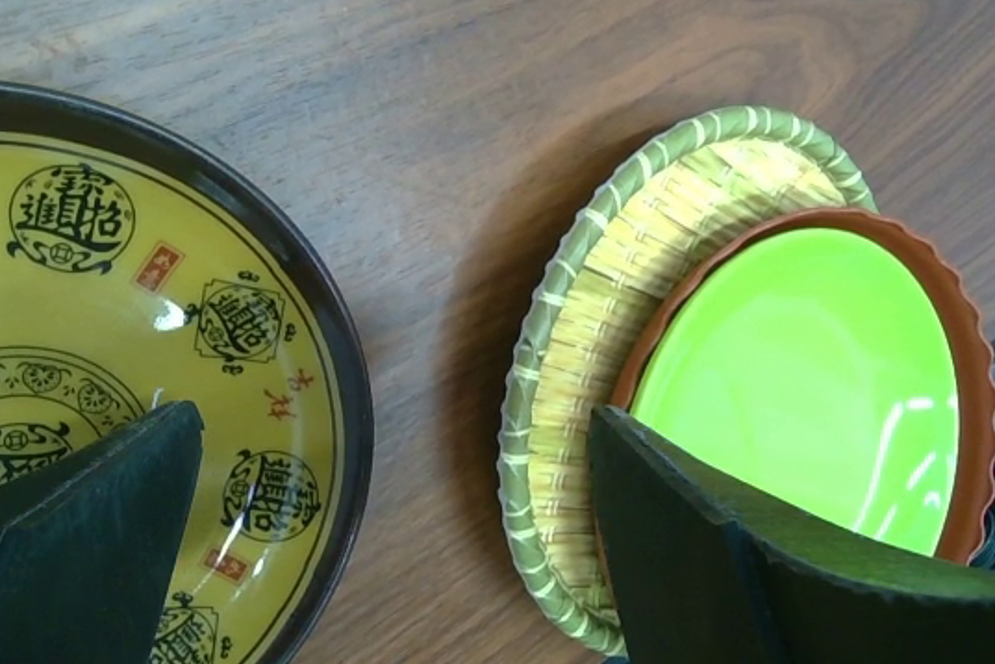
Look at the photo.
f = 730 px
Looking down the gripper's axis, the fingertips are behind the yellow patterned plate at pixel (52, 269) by 1.9 centimetres.
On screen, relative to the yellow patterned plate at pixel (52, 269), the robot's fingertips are lower.
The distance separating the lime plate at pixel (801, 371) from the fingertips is 15.9 centimetres.
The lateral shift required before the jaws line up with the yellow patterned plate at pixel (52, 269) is 6.7 centimetres to the left.
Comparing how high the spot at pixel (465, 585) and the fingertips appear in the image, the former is lower.
